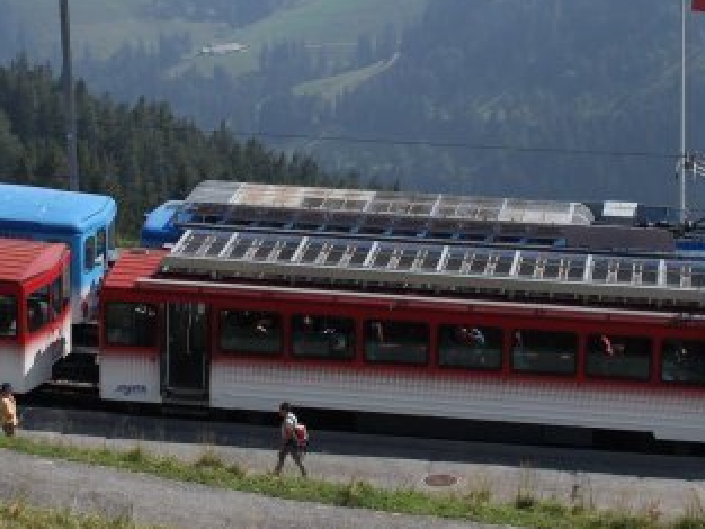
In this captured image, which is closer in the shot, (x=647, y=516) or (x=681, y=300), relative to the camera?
(x=647, y=516)

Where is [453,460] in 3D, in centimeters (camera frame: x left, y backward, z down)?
(-184, -2920, 356)

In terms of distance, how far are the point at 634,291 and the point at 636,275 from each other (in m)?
0.88

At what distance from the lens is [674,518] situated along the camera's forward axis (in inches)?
1000

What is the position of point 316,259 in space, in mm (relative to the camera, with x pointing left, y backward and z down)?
(714, -31359, -94)

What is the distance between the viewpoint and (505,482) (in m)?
27.8

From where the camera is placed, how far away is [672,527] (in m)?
24.4

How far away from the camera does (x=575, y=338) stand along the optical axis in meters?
29.8

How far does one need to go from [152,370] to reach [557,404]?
7.76 meters

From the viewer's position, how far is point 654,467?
29.5 meters

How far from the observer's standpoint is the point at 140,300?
99.7 feet

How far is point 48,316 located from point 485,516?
436 inches

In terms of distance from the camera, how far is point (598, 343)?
29.8 meters

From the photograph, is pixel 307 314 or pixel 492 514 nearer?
pixel 492 514

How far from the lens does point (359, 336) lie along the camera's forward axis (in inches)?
1195

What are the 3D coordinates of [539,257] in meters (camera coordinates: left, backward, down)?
(-3.80, -32.34, -0.15)

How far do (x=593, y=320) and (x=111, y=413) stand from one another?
947 centimetres

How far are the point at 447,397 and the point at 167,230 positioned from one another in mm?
10183

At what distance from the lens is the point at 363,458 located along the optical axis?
29.1 metres

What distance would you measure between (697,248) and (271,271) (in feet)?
35.2

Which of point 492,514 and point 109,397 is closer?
point 492,514
